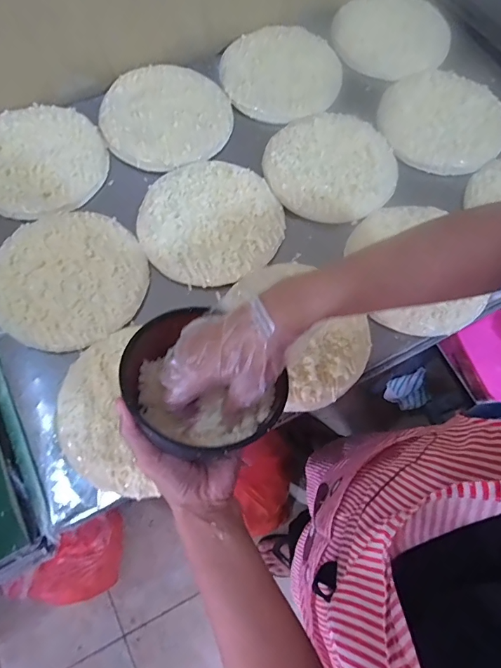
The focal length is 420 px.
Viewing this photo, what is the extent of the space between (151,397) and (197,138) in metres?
0.448

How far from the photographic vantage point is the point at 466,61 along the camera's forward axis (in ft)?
2.474

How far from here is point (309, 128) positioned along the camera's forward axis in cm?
66.0

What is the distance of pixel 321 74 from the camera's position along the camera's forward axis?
71.3cm

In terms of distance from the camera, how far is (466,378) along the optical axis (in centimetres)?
76.3

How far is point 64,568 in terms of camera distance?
101.6 cm

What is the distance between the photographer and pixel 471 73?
778mm

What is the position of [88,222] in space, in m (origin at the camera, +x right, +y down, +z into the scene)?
(-0.224, -0.153, 0.578)

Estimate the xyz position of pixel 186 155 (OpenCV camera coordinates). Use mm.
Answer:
(-99, -275, 647)

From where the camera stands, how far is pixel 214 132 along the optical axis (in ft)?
2.173

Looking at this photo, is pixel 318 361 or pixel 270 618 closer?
pixel 270 618

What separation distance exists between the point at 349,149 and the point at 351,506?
0.516 metres

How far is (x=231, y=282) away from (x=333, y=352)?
0.167 meters

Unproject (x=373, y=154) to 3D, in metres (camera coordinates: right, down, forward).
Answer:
(0.189, -0.275, 0.643)

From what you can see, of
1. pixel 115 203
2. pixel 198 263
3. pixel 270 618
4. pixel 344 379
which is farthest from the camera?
pixel 115 203

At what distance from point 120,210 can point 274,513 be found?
0.815 meters

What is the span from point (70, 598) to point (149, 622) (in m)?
0.223

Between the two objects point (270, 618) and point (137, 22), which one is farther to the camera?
point (137, 22)

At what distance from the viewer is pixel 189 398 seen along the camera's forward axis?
1.110ft

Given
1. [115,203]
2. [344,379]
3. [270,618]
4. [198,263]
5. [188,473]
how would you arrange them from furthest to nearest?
[115,203] → [198,263] → [344,379] → [188,473] → [270,618]

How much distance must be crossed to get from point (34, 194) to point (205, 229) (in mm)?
251

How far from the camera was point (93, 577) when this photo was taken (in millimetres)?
1058
